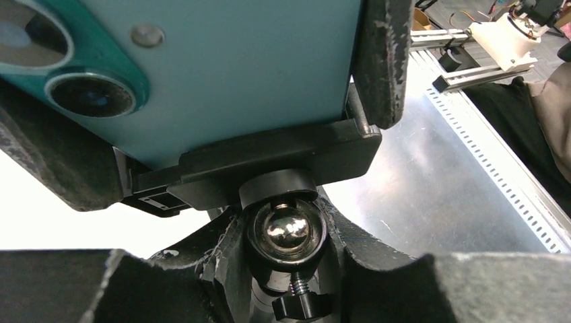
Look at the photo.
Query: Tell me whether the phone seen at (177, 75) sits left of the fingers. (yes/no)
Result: yes
